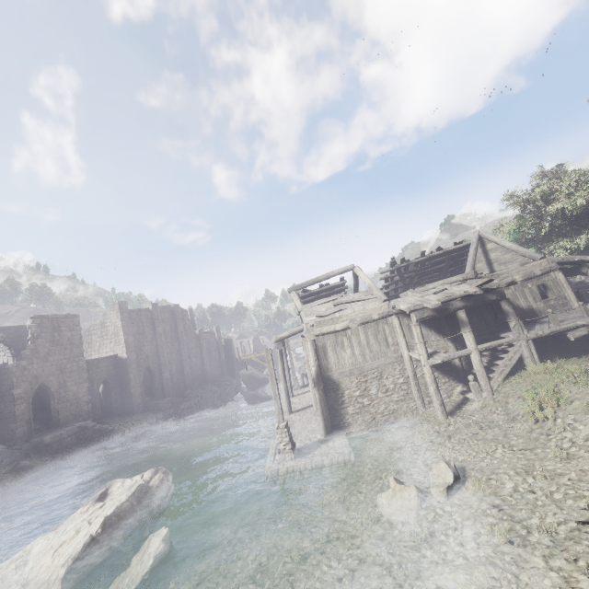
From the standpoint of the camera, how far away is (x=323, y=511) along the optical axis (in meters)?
9.90

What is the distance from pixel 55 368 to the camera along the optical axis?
84.3 feet

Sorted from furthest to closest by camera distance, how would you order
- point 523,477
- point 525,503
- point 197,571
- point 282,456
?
point 282,456 > point 197,571 > point 523,477 > point 525,503

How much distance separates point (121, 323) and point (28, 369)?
10184mm

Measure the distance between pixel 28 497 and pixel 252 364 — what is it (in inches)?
1932

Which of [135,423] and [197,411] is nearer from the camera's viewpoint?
[135,423]

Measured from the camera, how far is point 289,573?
7625mm

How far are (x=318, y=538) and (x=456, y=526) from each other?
378cm

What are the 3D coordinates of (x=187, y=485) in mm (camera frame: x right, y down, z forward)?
(-5424, 9661, 14898)

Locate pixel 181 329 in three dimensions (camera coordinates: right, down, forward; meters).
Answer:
(-16.43, 5.03, 42.91)

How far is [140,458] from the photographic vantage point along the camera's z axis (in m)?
20.5

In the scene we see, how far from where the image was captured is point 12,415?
22.4 meters

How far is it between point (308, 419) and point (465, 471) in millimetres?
10695

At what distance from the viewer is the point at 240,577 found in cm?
802

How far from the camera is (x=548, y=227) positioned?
2220 cm

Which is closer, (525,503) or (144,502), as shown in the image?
(525,503)

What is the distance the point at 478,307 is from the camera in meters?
16.3

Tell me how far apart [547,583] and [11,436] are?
103ft

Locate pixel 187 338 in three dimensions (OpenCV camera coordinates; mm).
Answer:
(-16121, 6573, 44281)

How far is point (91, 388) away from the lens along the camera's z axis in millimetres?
29578

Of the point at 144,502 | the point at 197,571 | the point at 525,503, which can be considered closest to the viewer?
the point at 525,503

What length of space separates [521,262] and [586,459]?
1375 cm

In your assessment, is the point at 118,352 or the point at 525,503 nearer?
the point at 525,503
